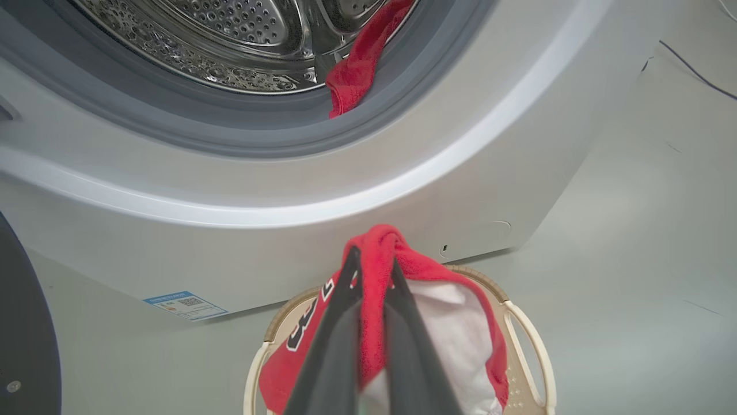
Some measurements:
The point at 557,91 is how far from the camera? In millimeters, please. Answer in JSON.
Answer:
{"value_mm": 234}
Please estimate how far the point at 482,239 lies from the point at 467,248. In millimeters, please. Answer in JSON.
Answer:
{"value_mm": 27}
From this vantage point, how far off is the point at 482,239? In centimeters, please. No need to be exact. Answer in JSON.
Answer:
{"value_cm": 43}
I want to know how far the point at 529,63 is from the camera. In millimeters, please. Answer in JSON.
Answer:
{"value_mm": 237}
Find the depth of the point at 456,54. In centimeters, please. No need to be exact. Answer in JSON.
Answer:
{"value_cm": 21}
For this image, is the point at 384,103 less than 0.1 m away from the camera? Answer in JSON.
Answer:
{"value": false}
